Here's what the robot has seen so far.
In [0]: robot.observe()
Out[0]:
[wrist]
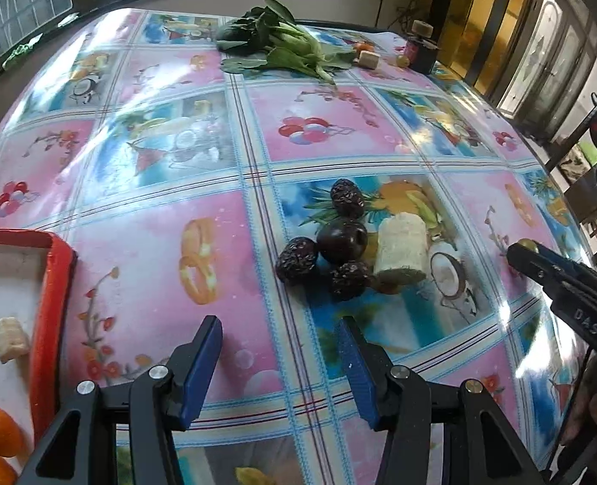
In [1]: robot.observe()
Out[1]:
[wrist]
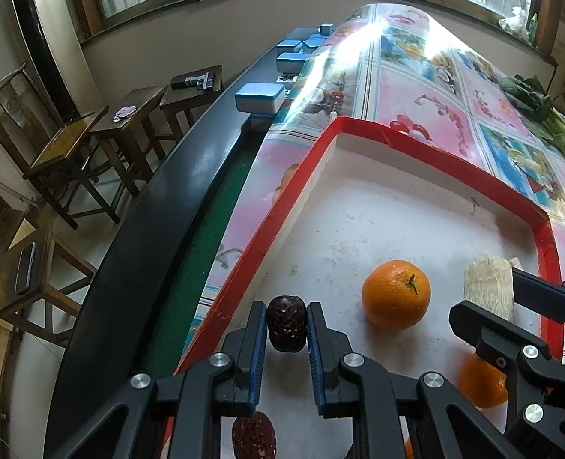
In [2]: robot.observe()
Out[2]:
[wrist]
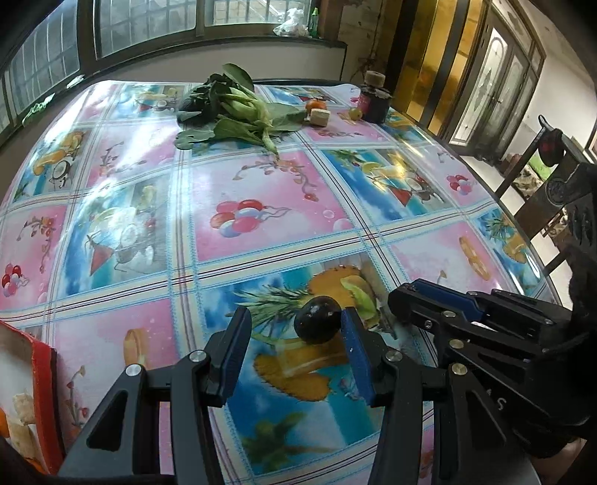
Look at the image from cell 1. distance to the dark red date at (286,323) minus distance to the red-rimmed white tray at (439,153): -5.1 cm
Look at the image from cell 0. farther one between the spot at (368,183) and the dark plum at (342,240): The spot at (368,183)
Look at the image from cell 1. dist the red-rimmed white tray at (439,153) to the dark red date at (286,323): 15.7 cm
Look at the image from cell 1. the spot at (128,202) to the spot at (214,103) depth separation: 93.9 cm
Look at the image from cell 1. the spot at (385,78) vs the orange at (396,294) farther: The spot at (385,78)
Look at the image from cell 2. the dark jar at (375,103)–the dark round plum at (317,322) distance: 36.4 cm
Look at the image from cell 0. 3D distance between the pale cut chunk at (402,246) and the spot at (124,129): 25.5 cm
